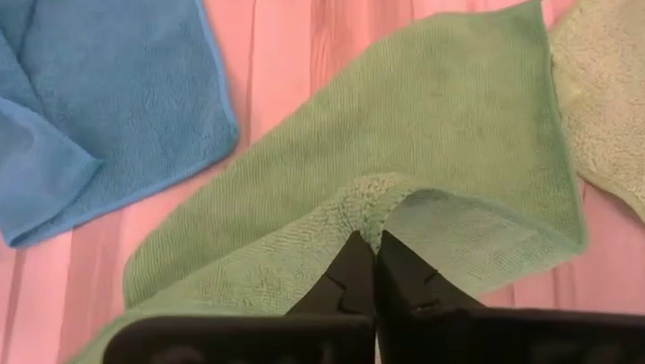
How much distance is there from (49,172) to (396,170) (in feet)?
0.784

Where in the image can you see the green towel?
(377, 204)

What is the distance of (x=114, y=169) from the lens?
0.258 m

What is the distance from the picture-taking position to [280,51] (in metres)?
0.262

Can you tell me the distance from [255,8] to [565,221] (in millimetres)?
265

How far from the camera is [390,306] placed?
2.93 inches

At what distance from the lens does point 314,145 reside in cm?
24.4

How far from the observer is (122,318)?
233 millimetres

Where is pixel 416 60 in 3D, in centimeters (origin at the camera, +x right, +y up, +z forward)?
(6.7, 8.6, 24.6)

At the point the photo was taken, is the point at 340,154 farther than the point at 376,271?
Yes

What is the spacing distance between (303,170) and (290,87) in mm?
63

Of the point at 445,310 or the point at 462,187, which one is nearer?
the point at 445,310

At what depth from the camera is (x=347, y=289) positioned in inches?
2.67

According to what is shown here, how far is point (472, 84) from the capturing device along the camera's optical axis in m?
0.238

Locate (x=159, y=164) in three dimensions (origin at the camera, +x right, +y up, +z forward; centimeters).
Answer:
(-11.7, 1.3, 25.5)

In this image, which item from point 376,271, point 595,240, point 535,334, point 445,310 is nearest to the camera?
point 535,334

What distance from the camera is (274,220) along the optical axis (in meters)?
0.234

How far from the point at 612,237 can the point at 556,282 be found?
4.5 cm
